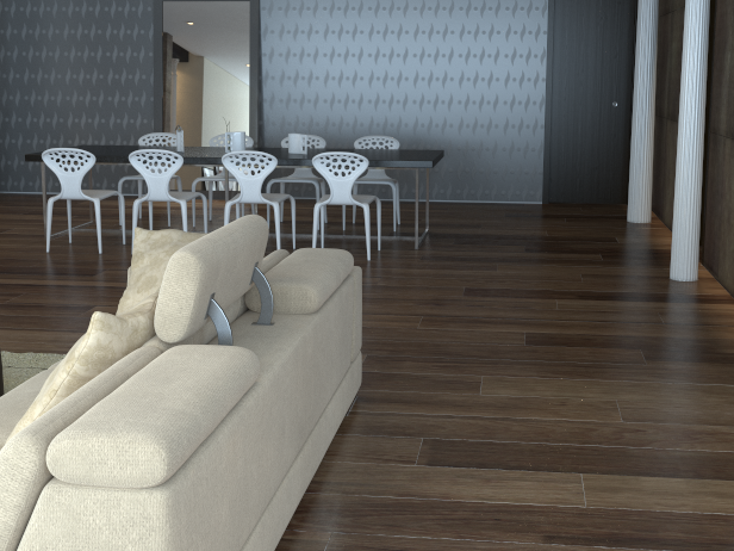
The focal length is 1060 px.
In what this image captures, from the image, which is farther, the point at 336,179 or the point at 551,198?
the point at 551,198

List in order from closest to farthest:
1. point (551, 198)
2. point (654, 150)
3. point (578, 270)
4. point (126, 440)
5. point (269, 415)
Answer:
point (126, 440), point (269, 415), point (578, 270), point (654, 150), point (551, 198)

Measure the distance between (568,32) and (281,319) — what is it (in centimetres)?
859

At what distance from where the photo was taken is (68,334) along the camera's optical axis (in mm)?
5831

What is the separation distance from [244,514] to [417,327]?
3323 mm

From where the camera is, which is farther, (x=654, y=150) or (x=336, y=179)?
(x=654, y=150)

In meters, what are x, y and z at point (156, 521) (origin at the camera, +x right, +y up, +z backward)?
(-0.42, -0.49, -2.15)

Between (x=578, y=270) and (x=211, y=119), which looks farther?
(x=211, y=119)

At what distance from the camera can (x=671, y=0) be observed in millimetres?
9900

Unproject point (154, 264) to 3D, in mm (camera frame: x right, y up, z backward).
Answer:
(-886, 48, -4443)

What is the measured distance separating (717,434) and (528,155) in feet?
25.0

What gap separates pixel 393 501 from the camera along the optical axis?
356 cm

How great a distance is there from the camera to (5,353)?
5370 millimetres

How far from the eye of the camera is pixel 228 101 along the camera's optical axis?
11.8 meters

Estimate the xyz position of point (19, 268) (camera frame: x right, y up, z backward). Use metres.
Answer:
(-2.51, 0.05, -7.75)

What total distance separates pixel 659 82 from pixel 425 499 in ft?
26.5

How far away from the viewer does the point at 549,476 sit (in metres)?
3.77

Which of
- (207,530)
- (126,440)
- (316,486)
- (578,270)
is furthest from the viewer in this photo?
(578,270)

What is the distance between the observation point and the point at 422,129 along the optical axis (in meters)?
11.7

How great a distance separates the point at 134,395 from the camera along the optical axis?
2400 mm

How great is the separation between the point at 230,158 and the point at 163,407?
6441 mm

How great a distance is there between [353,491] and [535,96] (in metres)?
8.46

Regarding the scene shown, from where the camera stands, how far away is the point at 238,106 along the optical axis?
11.8m
